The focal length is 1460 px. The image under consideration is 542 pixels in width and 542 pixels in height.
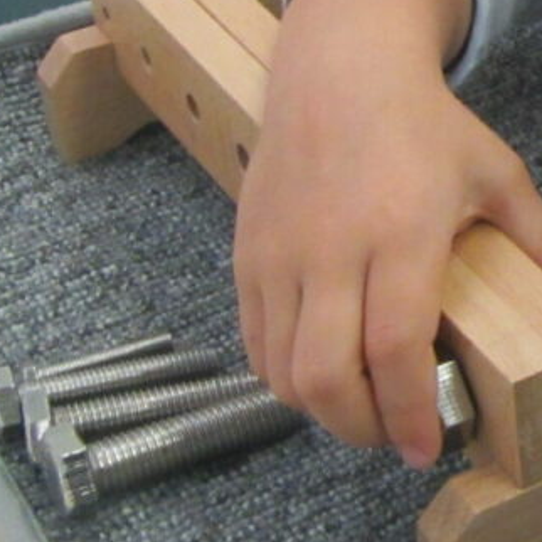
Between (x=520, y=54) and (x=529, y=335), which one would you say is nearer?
(x=529, y=335)

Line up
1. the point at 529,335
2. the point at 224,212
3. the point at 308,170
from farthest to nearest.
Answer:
the point at 224,212, the point at 308,170, the point at 529,335

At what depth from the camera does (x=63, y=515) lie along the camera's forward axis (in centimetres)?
49

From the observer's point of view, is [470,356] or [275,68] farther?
[275,68]

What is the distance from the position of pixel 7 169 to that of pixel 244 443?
8.9 inches

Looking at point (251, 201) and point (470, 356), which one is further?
point (251, 201)

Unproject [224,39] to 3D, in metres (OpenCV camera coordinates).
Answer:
(-0.02, -0.09, 0.61)

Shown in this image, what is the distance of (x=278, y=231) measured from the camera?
50cm

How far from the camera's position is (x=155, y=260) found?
0.61 m

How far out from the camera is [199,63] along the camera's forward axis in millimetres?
591

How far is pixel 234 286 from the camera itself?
0.59m

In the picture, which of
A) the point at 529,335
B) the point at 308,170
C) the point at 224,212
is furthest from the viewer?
the point at 224,212

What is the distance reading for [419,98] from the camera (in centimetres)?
53

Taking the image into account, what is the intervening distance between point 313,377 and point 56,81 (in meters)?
0.26

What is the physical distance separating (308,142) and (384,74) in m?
0.04

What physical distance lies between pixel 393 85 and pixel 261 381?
0.12 metres

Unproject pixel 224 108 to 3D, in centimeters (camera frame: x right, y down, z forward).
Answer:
(-2, -6, 58)

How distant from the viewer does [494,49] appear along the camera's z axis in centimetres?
72

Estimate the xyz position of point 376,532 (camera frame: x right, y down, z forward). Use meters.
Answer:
(0.03, 0.09, 0.48)

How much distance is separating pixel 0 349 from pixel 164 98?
0.14m

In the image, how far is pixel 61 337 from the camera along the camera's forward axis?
0.57 meters

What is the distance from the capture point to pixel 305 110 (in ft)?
1.74

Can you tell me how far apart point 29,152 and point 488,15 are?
0.71ft
